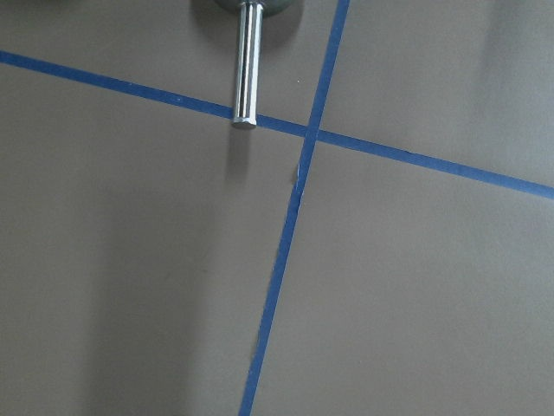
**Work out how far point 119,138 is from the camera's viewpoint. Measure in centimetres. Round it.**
About 34 cm.

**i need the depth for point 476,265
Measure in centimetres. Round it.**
About 36 cm.

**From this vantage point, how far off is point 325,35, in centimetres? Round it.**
About 35 cm.

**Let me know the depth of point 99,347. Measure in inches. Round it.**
About 13 in.

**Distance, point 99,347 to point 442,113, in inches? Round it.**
About 14 in.

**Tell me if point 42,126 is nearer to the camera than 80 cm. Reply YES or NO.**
YES.

